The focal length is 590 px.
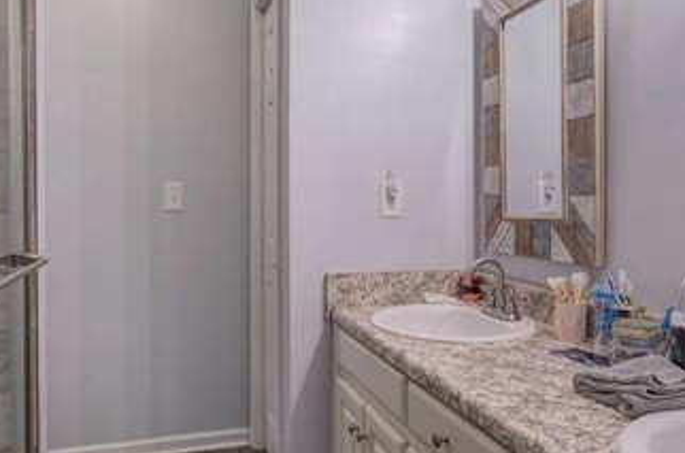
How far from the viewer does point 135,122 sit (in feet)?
8.61

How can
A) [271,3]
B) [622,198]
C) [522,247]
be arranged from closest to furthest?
1. [622,198]
2. [522,247]
3. [271,3]

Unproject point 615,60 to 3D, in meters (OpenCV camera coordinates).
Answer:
(0.68, -0.42, 1.45)

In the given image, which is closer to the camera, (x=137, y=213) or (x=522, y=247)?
(x=522, y=247)

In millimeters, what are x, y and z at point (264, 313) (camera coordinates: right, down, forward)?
(-334, 375, 2581)

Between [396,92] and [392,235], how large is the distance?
1.59 feet

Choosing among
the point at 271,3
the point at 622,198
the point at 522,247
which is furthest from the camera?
the point at 271,3

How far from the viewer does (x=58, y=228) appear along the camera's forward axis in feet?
8.35

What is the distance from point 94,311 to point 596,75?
220cm

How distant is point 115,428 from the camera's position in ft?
8.73

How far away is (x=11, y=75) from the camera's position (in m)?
1.57

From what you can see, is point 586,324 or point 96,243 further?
point 96,243

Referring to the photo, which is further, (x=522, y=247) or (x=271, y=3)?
(x=271, y=3)

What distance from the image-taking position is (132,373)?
2674 millimetres

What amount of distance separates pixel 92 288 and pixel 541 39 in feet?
6.78

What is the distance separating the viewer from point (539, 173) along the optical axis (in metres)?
1.74

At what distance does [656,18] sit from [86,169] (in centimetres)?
222

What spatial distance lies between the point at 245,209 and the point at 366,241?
97cm

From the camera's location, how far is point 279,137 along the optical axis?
2083 millimetres

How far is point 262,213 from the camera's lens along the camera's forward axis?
2.63m

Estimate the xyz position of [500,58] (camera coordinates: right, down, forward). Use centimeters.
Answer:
(52, -55, 191)

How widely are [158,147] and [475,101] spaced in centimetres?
143

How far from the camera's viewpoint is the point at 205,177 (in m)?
2.73
